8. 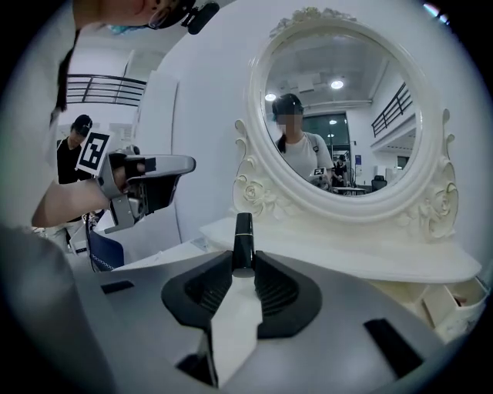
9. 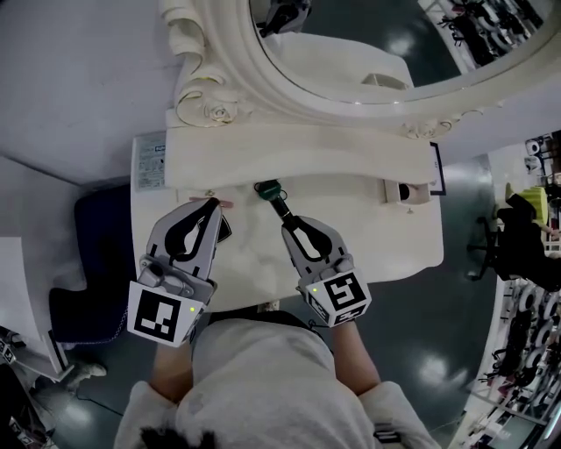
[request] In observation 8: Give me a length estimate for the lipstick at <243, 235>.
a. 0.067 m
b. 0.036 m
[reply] a. 0.067 m
